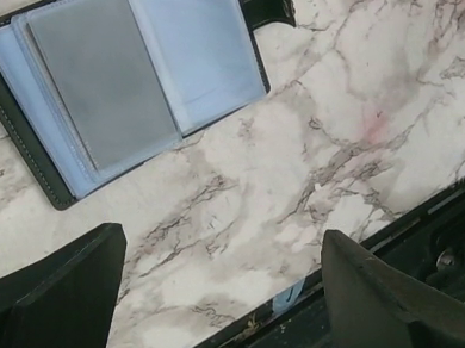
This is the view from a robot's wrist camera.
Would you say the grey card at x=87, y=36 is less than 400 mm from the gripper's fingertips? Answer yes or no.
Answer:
yes
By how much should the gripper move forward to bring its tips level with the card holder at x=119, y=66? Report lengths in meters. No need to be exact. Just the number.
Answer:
0.13
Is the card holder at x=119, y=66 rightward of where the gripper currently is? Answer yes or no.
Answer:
no
